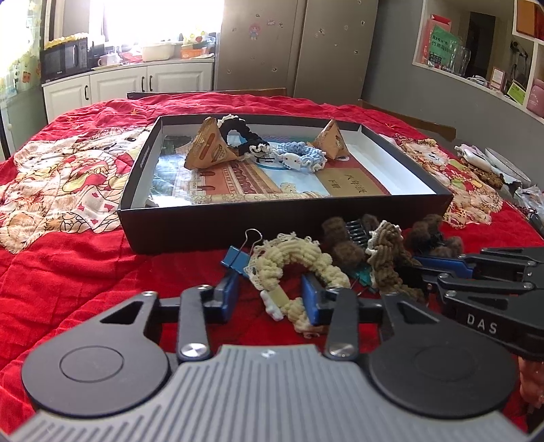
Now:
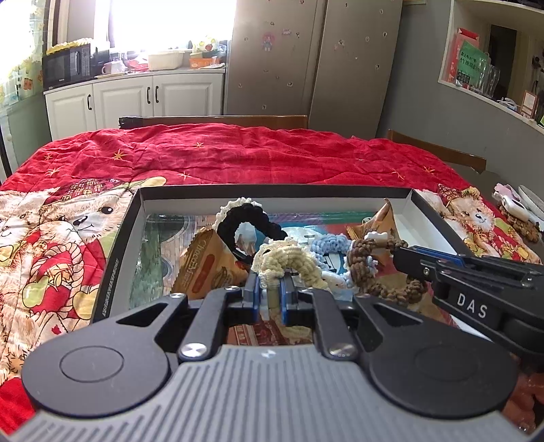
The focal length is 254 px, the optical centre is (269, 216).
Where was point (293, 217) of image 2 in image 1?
[268, 137]
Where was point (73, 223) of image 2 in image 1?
[104, 149]
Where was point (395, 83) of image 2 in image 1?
[373, 67]
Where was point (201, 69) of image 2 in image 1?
[191, 59]
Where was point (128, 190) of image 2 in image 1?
[145, 130]
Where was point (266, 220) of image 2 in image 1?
[248, 130]
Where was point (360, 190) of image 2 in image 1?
[318, 121]
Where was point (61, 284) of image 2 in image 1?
[100, 174]
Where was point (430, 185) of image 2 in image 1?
[387, 133]
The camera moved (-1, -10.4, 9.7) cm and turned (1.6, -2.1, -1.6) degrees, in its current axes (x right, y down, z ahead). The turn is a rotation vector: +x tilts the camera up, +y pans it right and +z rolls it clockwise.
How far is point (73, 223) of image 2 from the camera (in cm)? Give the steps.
Same point in image 1: (104, 149)
Lens distortion: too large to triangulate
Depth by eye ~ 22.0 cm
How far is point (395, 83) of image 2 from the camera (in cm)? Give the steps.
Same point in image 1: (373, 67)
Lens distortion: too large to triangulate
Depth by eye ~ 124.9 cm
